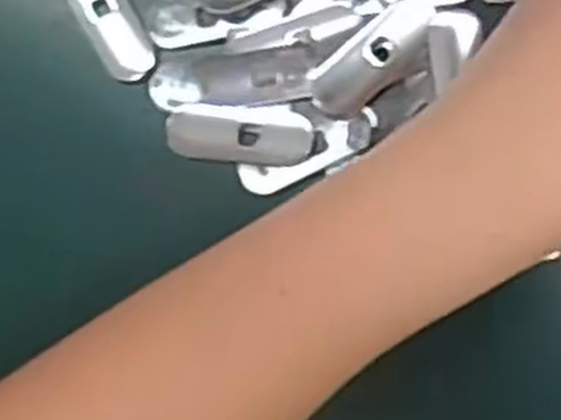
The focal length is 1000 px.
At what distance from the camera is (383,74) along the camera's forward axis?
34.0cm

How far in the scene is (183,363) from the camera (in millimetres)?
286

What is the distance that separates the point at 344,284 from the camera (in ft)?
0.898

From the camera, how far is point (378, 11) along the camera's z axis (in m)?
0.335

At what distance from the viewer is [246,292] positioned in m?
0.282

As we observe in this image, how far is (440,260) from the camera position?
0.266m

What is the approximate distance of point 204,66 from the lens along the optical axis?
1.148ft

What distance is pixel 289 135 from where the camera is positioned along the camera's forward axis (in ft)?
1.137

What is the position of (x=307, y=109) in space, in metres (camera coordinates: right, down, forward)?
(0.010, -0.035, 0.347)

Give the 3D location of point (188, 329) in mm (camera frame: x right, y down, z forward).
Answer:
(-25, 33, 286)

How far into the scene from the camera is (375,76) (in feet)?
1.116

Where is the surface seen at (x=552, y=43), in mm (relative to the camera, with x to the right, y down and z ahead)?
(73, -45, 259)
